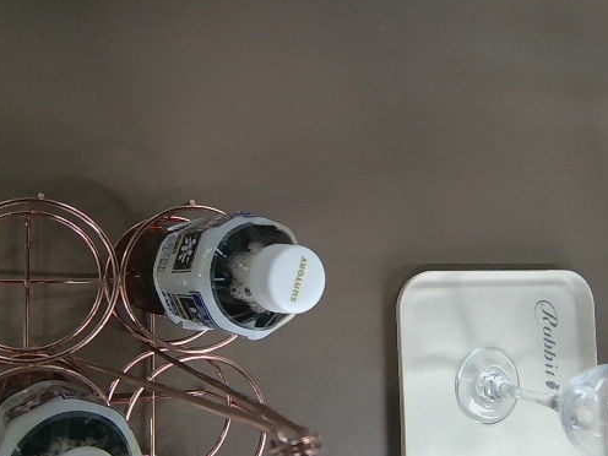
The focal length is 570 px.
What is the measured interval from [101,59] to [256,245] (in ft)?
0.835

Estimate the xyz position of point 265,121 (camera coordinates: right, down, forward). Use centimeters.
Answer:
(-3.3, -8.9, 48.0)

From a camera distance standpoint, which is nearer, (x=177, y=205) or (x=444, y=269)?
(x=177, y=205)

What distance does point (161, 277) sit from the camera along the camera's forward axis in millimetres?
316

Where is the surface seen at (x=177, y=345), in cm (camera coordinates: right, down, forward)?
(-9.8, 9.0, 43.2)

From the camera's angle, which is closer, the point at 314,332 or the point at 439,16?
the point at 314,332

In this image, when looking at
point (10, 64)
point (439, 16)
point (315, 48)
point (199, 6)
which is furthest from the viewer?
point (439, 16)

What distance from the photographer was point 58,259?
408 millimetres

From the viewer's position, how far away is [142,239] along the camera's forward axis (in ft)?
1.223

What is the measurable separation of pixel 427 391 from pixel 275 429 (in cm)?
39.0

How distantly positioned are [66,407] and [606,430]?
1.103ft

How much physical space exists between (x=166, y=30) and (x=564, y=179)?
0.415 metres

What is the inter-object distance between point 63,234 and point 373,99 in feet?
0.952

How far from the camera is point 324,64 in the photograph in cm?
50.6

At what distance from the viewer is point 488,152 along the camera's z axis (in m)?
0.565

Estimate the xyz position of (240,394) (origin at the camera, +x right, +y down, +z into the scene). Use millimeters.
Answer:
(-47, 124, 422)

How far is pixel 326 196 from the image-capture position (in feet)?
1.624

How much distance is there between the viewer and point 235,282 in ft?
0.863

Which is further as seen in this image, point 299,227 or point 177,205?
point 299,227

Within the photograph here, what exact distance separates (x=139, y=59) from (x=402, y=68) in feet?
0.785

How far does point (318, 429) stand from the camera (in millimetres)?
471

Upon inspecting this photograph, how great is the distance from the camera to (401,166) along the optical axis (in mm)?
526

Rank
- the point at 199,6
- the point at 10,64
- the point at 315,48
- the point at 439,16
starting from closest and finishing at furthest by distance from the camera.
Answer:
1. the point at 10,64
2. the point at 199,6
3. the point at 315,48
4. the point at 439,16
